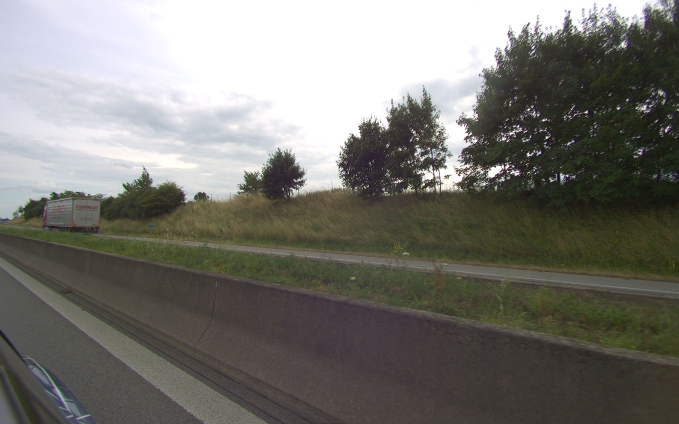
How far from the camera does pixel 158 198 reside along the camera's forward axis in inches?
2042

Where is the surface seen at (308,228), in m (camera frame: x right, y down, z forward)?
(-2.03, 1.38, 28.40)

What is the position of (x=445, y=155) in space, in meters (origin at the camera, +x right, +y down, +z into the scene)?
(7.71, -3.73, 24.38)

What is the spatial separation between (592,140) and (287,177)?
24.9 m

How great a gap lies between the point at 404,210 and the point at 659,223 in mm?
13678

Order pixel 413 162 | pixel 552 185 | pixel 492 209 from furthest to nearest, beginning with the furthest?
pixel 413 162
pixel 492 209
pixel 552 185

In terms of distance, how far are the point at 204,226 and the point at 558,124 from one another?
3385 cm

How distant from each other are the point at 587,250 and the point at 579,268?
1.41m

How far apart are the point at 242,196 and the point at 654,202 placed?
142 feet

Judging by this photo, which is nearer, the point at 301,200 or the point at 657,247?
the point at 657,247

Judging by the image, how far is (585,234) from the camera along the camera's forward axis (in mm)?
16547

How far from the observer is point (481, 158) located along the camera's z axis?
68.2 ft

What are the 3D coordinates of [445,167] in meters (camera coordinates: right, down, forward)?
(7.46, -2.83, 23.74)

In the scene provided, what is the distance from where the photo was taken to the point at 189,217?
4738cm

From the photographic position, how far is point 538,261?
1604 centimetres

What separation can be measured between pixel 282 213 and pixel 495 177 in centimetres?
2030

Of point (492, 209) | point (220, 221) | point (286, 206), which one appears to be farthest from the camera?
point (220, 221)

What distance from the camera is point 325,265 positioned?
44.4ft

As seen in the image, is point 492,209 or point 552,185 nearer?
point 552,185

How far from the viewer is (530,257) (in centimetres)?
1657

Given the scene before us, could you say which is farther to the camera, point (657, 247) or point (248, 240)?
point (248, 240)

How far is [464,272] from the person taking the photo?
39.0 feet

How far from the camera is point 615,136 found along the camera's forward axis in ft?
53.3
